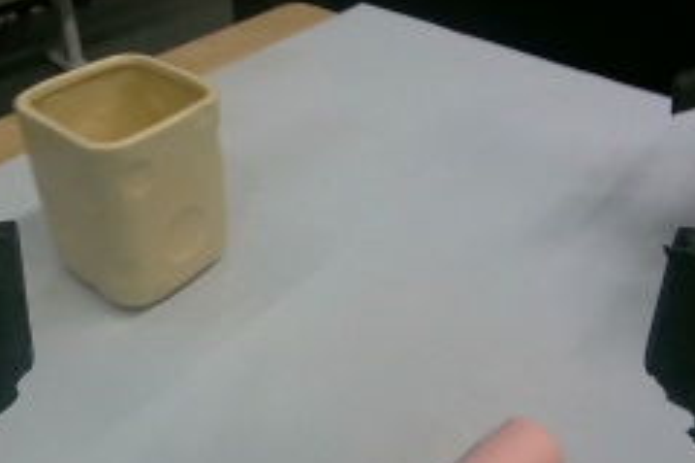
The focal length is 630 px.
> would the cream cup be more than 170 millimetres across
No
